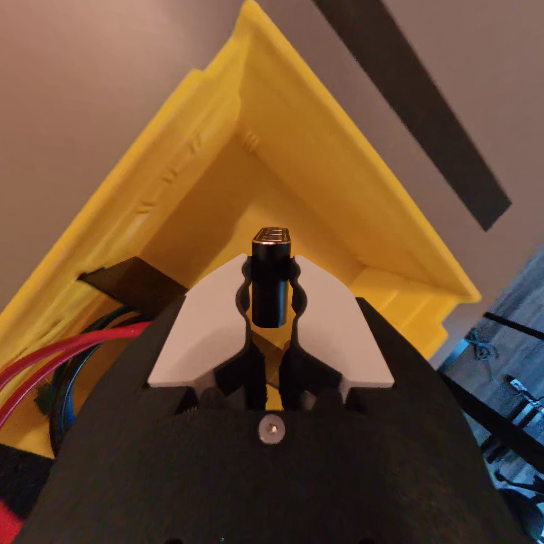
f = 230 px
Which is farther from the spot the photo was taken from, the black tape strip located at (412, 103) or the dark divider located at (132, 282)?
the black tape strip
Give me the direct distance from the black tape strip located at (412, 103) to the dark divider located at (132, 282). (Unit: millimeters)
291 millimeters
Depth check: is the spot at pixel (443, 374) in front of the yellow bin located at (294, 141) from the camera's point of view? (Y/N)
N
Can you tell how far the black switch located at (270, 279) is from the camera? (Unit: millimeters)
132 millimeters
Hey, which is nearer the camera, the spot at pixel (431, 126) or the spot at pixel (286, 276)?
the spot at pixel (286, 276)
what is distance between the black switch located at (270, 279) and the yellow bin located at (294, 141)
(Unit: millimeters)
90 millimeters
